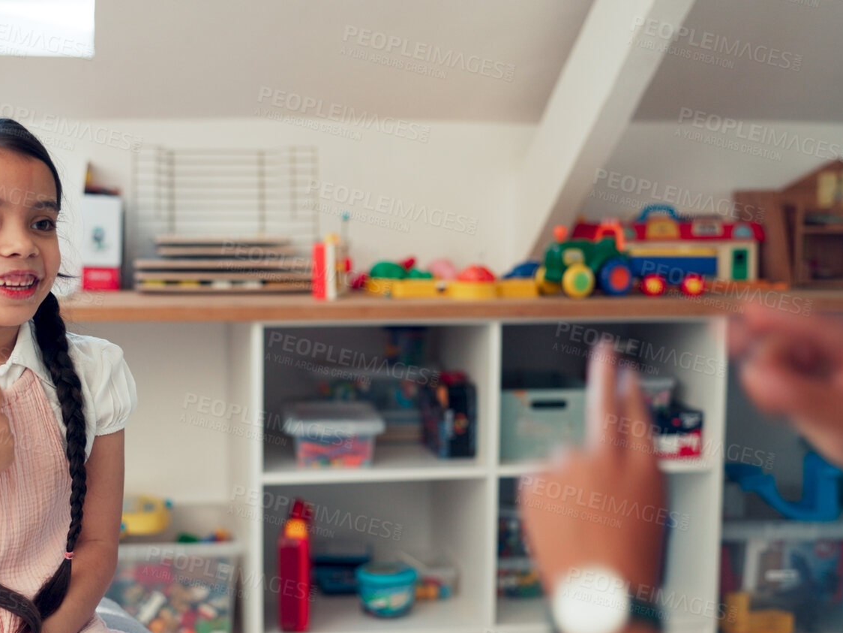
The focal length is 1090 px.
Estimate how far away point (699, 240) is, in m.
2.561
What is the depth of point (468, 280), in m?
2.309
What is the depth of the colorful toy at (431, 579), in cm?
253.7
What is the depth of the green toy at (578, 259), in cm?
231.2
